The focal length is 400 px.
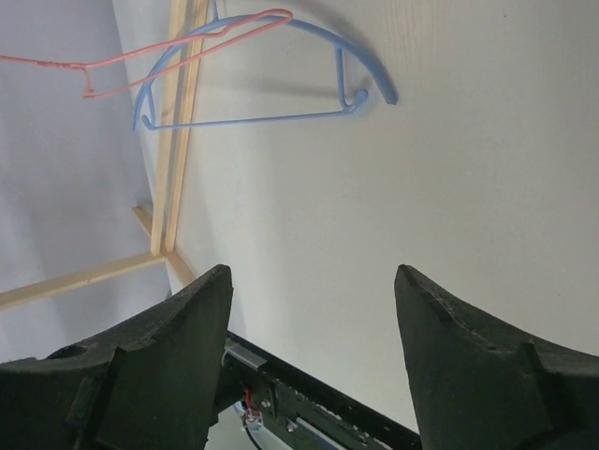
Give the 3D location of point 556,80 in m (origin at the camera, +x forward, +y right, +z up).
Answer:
(0.254, 0.168, 0.095)

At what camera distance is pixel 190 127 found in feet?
2.040

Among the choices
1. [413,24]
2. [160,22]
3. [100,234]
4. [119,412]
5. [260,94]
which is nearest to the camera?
[119,412]

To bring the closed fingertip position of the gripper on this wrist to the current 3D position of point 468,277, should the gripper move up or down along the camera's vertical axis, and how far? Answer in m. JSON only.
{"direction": "down", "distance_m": 0.028}

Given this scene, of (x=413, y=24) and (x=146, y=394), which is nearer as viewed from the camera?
(x=146, y=394)

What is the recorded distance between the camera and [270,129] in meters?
0.482

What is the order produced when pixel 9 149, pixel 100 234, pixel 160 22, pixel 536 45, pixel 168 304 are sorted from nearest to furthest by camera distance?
pixel 168 304, pixel 536 45, pixel 160 22, pixel 9 149, pixel 100 234

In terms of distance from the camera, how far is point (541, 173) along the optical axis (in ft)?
0.903

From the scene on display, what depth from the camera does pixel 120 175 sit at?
83.3 cm

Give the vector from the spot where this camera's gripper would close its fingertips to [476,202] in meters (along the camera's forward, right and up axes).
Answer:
(0.166, 0.136, 0.035)

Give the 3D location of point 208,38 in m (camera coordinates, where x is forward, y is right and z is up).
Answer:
(0.528, -0.118, 0.242)

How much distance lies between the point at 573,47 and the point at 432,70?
98mm

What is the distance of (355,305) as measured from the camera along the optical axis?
45.2 centimetres

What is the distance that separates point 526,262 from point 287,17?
12.73 inches

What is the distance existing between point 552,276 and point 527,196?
62mm

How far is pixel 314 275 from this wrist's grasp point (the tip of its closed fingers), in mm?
345

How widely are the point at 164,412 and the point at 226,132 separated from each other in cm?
50.3

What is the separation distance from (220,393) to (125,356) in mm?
653

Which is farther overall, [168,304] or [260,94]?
[260,94]

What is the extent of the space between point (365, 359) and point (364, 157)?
23.1 cm

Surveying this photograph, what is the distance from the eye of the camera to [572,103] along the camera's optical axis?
250mm

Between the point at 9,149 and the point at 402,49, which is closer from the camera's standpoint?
the point at 402,49

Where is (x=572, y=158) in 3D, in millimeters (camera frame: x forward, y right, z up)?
(259, 182, 44)

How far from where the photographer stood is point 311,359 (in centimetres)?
54.2

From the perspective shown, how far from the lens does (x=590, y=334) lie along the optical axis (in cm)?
27.7

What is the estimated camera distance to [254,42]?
0.465 meters

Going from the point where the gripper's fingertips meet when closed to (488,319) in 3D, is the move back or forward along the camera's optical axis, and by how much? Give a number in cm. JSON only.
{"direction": "back", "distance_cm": 5.8}
